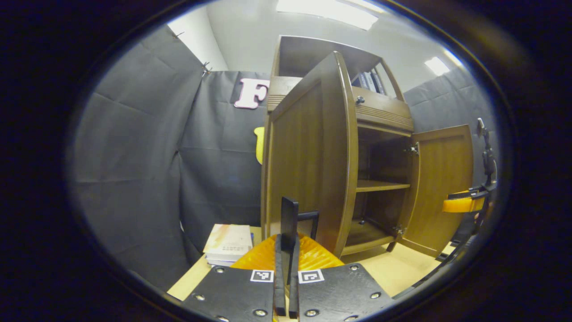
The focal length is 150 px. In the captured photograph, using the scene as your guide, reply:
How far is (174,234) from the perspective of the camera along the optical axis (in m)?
0.60

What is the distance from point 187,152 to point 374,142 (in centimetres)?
125.0

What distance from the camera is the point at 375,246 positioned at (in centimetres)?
44.8

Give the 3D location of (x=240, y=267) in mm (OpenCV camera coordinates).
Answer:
(-31, 81, 70)

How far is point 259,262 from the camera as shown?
7.6 centimetres

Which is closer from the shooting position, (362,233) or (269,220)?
(269,220)

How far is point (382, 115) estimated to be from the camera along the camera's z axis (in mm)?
436

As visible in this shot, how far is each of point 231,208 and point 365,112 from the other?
101.5 cm

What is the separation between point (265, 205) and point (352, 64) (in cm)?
106.2

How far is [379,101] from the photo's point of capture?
44.3 centimetres

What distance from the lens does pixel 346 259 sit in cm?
47.4

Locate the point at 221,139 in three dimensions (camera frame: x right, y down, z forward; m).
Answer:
(-0.464, -0.194, 0.953)

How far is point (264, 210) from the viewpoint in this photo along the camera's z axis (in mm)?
416

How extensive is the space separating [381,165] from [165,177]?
1.30 m

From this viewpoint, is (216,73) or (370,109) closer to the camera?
(370,109)

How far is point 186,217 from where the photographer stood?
2.555 ft

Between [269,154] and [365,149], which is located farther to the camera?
[365,149]

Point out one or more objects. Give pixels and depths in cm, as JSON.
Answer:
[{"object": "thin black handle", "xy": [289, 219], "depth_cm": 11.9}]
